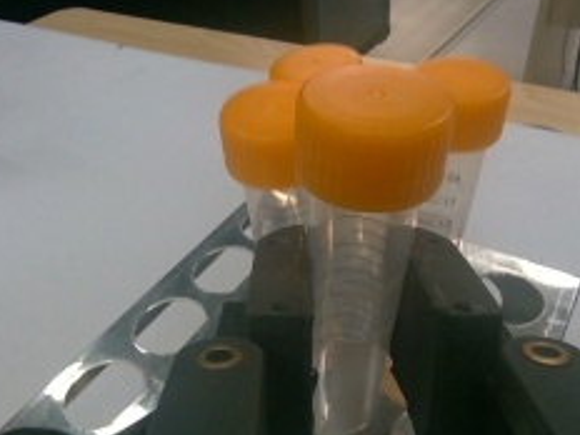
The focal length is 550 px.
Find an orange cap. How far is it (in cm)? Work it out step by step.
Location: (473, 78)
Edges: (456, 59), (493, 141)
Size in pixels = √((493 − 456)² + (141 − 59)²) = 90 px
Physical size ≈ 1.9 cm
Distance from the camera = focal length × physical size / size in pixels = 550 × 1.9 / 90 = 11.6 cm
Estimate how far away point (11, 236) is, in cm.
28.9
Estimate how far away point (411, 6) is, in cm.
245.7
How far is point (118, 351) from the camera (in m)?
0.13
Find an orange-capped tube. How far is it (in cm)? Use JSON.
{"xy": [366, 236], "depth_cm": 7.5}
